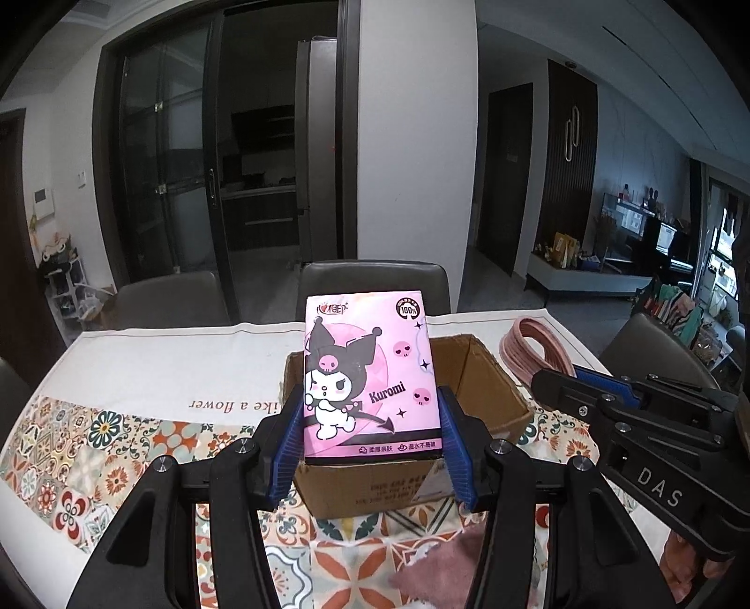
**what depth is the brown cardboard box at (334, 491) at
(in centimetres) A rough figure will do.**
From the viewpoint of this photo, the brown cardboard box at (334, 491) is 23 cm away.

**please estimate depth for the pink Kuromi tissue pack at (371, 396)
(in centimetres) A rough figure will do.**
The range from the camera to the pink Kuromi tissue pack at (371, 396) is 10 cm.

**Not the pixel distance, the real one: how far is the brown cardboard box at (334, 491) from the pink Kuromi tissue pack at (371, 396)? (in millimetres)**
The distance of the brown cardboard box at (334, 491) from the pink Kuromi tissue pack at (371, 396) is about 189 mm.

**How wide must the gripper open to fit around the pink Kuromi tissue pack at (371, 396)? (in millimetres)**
For the pink Kuromi tissue pack at (371, 396), the width is 48 mm.

